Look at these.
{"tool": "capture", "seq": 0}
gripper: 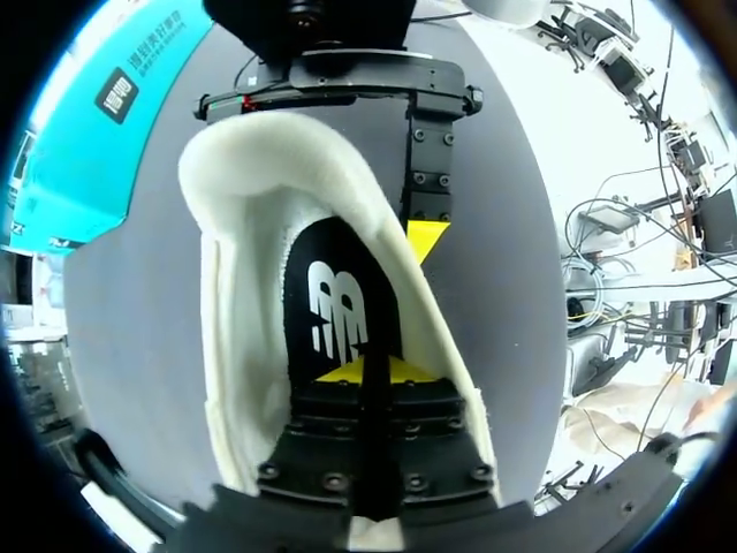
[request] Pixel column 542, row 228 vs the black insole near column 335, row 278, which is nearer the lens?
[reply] The black insole near column 335, row 278, by the look of it.
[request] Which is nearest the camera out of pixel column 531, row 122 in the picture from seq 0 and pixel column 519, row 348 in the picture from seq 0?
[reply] The closer one is pixel column 519, row 348 in the picture from seq 0.
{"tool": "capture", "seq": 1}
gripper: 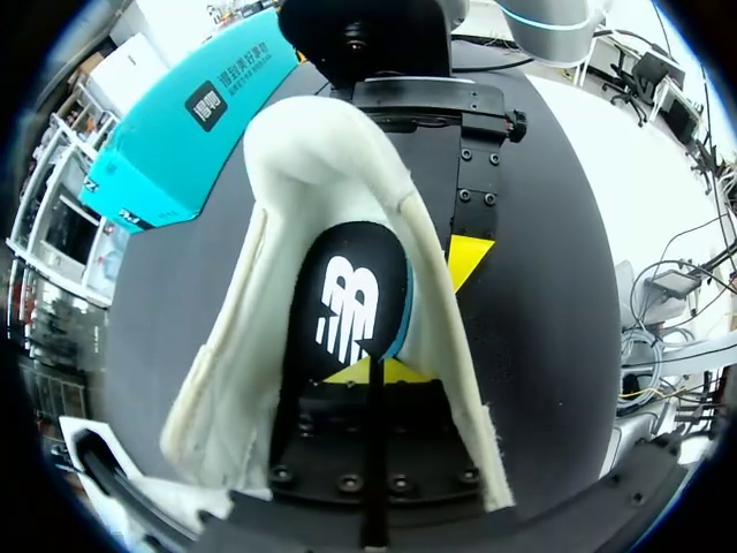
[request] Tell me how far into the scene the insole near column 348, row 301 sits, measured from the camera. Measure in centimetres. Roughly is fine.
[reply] Maybe 12 centimeters.
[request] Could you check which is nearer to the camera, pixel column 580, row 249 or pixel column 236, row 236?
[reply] Closer: pixel column 580, row 249
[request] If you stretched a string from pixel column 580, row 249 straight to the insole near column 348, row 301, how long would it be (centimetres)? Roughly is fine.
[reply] About 17 centimeters, straight-line.
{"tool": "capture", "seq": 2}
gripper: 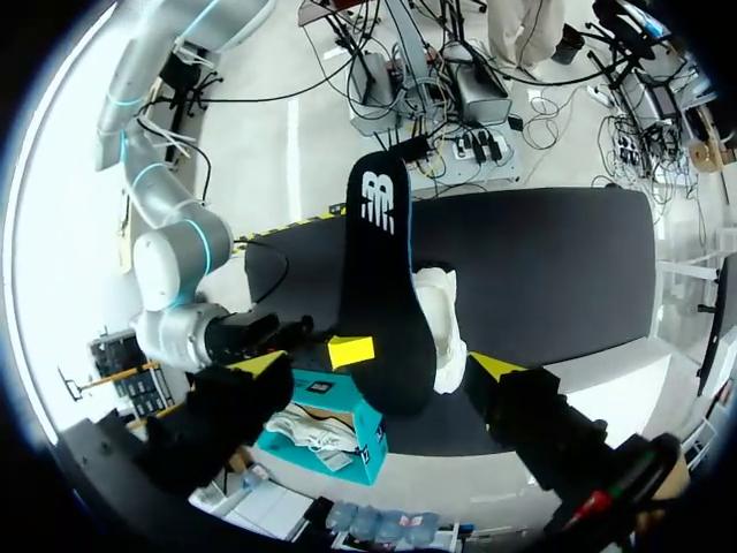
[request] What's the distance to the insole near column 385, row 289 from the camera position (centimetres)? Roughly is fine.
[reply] 21 centimeters or so.
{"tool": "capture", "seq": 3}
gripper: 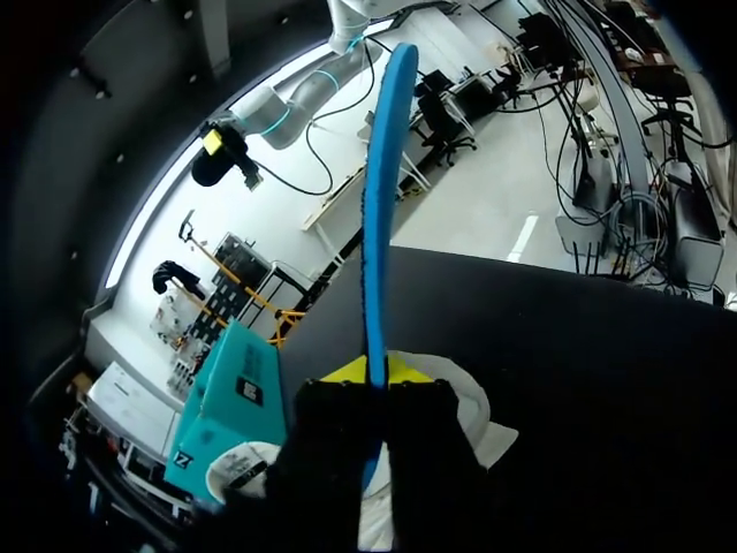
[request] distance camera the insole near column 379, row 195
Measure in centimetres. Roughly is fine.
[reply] Its depth is about 8 centimeters.
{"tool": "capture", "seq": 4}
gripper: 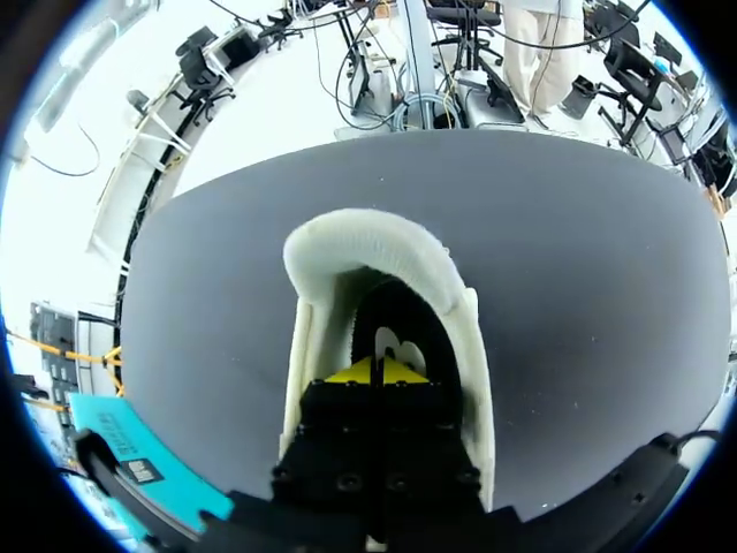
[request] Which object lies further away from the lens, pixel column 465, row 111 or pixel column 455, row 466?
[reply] Pixel column 465, row 111 is the more distant one.
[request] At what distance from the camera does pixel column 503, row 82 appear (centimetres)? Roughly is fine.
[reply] 55 centimeters or so.
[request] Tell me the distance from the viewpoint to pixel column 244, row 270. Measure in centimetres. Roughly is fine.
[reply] I'd say 21 centimeters.
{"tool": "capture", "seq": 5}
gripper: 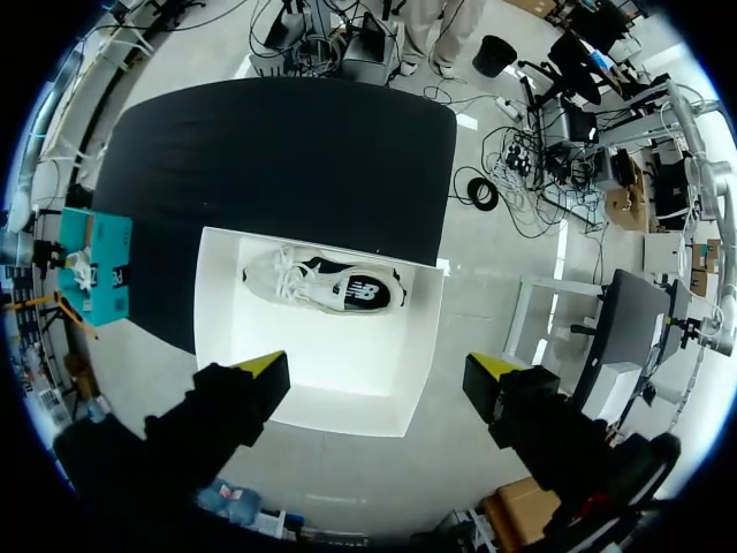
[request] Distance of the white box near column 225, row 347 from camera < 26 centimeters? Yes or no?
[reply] no
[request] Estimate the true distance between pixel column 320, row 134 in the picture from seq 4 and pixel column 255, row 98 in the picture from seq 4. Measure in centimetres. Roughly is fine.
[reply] That's roughly 140 centimeters.
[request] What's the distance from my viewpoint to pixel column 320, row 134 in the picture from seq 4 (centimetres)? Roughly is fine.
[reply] Its depth is about 134 centimeters.
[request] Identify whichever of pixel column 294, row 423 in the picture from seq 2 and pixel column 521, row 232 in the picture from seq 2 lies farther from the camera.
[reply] Looks like pixel column 294, row 423 in the picture from seq 2.
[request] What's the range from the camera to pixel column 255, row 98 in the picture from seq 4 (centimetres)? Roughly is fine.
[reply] Somewhere near 183 centimeters.
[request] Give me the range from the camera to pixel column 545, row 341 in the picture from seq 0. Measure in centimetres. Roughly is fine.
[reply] I'd say 15 centimeters.
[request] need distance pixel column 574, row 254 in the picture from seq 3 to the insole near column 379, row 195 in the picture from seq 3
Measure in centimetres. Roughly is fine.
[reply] Roughly 108 centimeters in a straight line.
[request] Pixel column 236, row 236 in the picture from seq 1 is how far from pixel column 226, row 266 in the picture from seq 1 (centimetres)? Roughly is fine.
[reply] Close to 3 centimeters.
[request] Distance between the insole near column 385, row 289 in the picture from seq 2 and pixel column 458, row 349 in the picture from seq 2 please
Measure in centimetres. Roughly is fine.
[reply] Close to 32 centimeters.
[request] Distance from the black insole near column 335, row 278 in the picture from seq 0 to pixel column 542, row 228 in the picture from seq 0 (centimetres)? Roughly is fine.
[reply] Straight line: 17 centimeters.
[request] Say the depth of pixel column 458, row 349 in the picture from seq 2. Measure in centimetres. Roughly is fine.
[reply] Close to 45 centimeters.
